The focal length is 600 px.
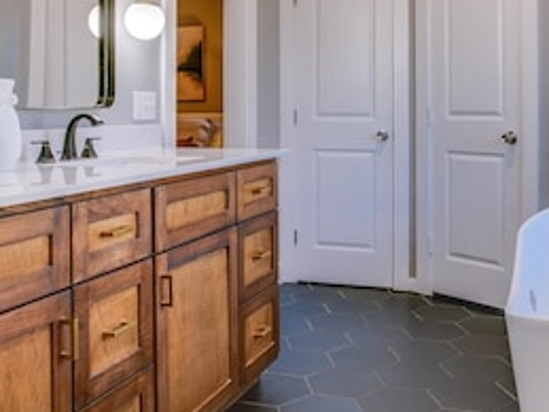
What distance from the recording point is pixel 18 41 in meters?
1.84

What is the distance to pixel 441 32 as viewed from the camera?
2.94 meters

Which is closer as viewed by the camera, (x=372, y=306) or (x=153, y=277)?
(x=153, y=277)

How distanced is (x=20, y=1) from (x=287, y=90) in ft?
6.14

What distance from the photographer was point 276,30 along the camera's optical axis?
3.46m

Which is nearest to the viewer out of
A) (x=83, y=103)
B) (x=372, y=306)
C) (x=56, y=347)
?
(x=56, y=347)

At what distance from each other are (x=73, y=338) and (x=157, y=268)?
0.31m

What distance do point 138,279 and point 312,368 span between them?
1.11m

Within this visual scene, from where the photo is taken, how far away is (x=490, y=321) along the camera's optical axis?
2.79 meters

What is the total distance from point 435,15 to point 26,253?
236 centimetres

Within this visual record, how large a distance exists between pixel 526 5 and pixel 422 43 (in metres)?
0.71

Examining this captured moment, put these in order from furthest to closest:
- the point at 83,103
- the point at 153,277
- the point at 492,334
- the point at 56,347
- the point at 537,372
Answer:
the point at 492,334, the point at 83,103, the point at 153,277, the point at 56,347, the point at 537,372

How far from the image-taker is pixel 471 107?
113 inches

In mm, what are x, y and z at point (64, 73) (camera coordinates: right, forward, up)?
(-661, 2026, 438)

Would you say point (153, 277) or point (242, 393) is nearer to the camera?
point (153, 277)

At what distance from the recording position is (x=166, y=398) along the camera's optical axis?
179 centimetres

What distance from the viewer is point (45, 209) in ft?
4.44

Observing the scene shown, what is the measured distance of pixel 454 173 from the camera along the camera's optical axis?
119 inches

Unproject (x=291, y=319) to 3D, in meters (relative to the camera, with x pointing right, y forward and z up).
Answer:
(0.11, 3.08, -0.53)

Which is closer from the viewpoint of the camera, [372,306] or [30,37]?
[30,37]

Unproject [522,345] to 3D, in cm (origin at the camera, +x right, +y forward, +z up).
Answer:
(48, 115, -26)

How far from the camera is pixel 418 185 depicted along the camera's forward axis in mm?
3246

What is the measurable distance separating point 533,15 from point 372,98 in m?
1.09
